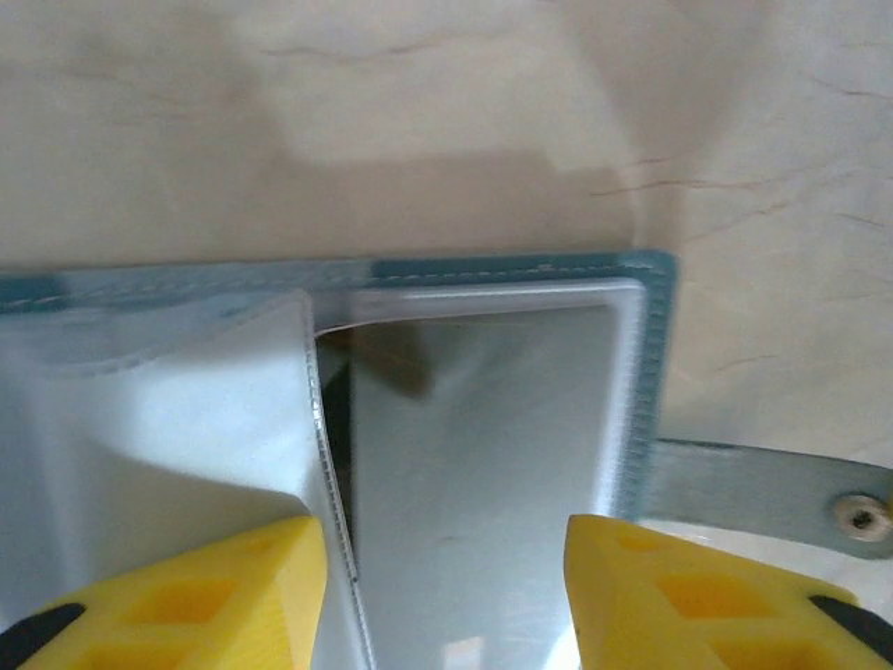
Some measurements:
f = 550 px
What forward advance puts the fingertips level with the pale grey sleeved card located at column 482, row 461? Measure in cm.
The pale grey sleeved card located at column 482, row 461 is 1.4 centimeters ahead.
